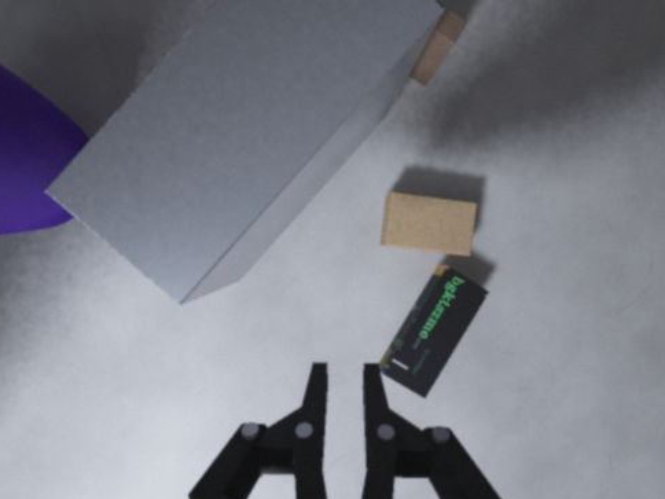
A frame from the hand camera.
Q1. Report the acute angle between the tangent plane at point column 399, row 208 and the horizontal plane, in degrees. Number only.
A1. 1

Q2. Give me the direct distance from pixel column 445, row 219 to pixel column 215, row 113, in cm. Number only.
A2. 14.6

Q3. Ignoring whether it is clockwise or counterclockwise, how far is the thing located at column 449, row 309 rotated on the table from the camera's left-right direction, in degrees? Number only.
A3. 59

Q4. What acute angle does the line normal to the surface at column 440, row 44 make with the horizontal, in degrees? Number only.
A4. 1

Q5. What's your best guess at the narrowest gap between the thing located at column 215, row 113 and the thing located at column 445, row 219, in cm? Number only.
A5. 3.4

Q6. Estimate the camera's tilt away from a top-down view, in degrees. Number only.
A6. 3

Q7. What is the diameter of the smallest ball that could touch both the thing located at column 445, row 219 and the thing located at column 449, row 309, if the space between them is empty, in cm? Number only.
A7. 0.8

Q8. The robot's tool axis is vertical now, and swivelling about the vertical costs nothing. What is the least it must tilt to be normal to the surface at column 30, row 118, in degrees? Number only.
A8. 87

